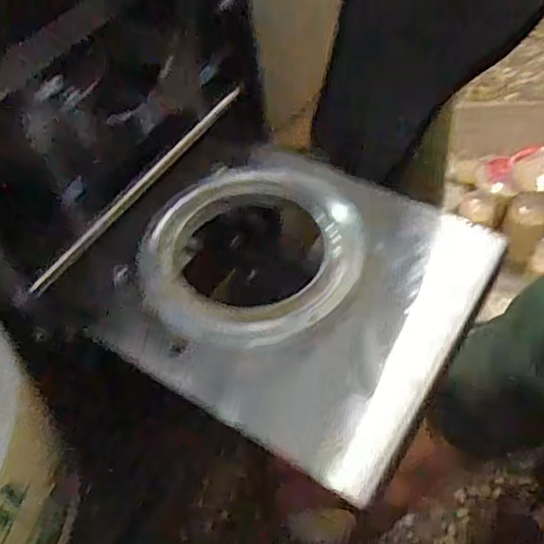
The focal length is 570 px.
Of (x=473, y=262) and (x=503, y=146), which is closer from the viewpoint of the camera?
(x=473, y=262)

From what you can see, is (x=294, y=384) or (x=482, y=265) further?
(x=482, y=265)

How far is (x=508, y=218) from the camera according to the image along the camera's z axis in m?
0.921

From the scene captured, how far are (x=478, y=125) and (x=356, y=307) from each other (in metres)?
0.750

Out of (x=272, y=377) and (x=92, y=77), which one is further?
(x=92, y=77)

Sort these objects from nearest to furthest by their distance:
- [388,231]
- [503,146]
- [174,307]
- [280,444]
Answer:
[280,444] < [174,307] < [388,231] < [503,146]

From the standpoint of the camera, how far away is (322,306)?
0.301m

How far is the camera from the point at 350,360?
303 millimetres

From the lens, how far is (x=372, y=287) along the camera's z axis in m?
0.327

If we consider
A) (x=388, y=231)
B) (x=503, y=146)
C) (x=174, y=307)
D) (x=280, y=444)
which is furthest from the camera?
(x=503, y=146)

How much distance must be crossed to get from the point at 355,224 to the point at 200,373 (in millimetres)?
125

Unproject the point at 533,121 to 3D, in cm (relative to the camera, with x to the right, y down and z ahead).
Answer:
(43.4, -24.9, 94.7)

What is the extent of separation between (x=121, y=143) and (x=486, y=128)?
2.548 feet

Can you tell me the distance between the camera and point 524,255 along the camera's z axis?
94.6cm

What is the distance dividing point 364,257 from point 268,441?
0.120 m

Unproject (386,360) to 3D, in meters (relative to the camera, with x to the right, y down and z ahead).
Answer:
(0.061, 0.047, 0.305)

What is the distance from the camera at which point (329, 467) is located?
26.9cm

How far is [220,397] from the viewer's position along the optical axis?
28.9cm

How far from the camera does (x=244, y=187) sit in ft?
1.175

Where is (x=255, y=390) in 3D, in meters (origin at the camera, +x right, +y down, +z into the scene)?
(-0.008, 0.060, 0.292)

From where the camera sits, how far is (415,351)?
11.98 inches

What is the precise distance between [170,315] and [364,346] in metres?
0.106

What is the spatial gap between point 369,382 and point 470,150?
2.611ft
